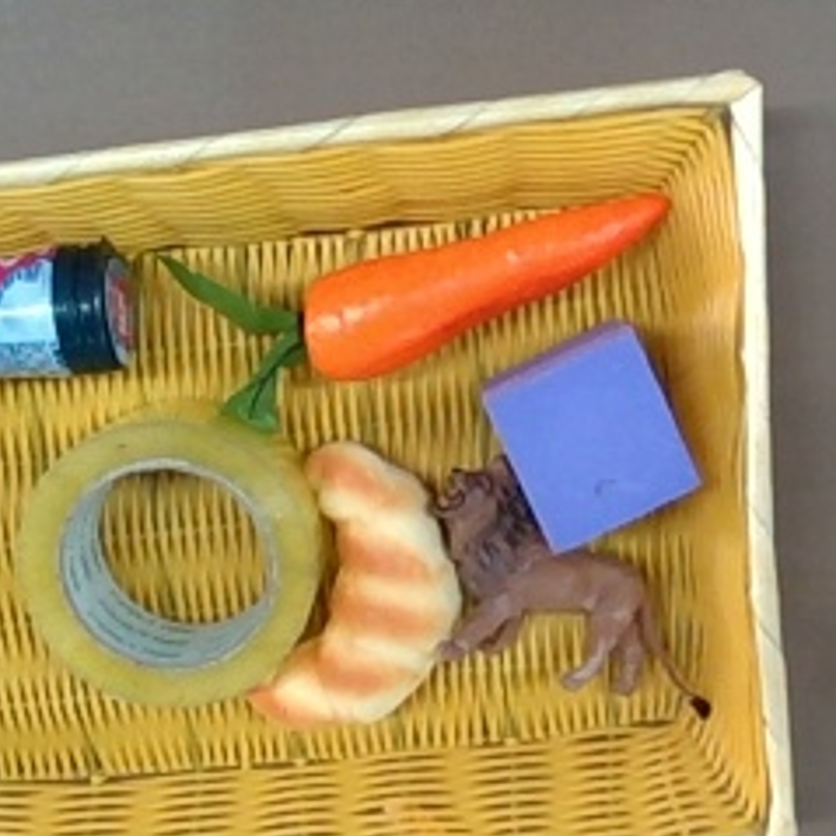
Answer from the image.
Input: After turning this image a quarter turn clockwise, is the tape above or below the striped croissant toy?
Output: above
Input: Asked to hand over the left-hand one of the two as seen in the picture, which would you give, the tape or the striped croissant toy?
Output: the tape
